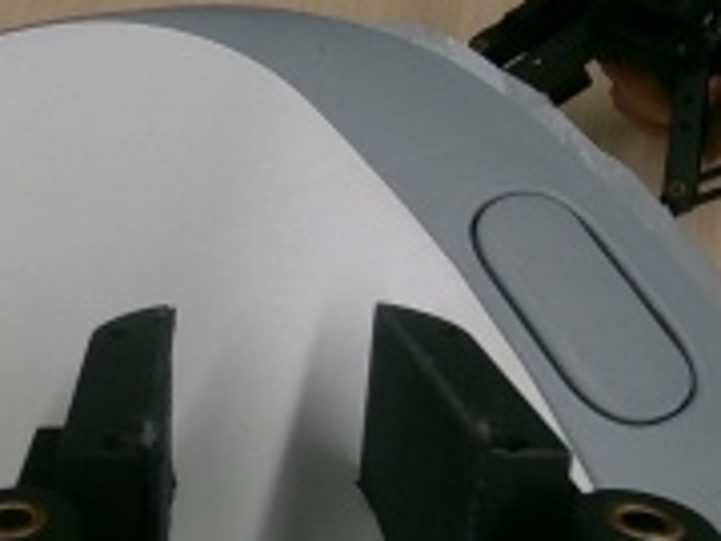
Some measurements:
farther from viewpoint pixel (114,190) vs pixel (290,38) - Pixel (290,38).
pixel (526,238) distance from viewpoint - 14.7 centimetres.
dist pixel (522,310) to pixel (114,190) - 6.7 centimetres.
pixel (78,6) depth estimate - 48.2 centimetres.
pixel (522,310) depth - 13.7 centimetres.
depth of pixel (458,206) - 14.7 centimetres.
